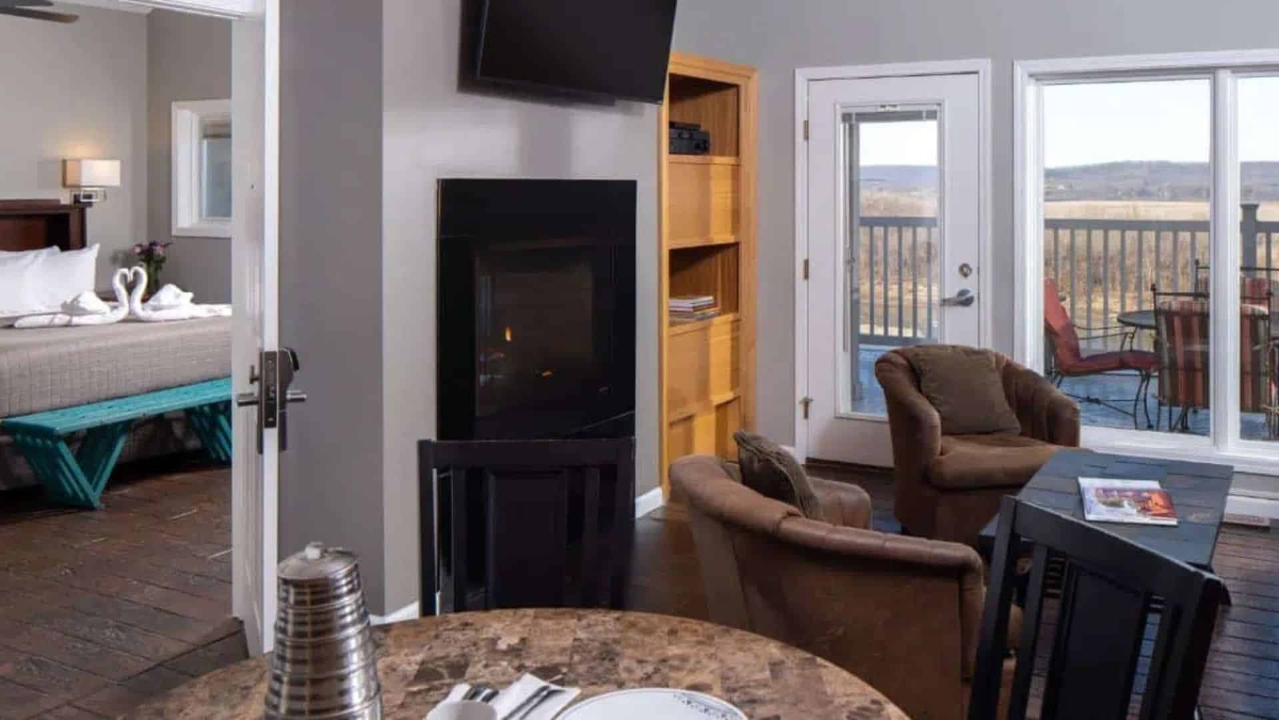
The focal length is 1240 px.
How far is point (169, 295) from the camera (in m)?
6.566
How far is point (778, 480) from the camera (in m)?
3.092
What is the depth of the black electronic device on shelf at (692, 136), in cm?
568.0
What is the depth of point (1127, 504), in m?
3.510
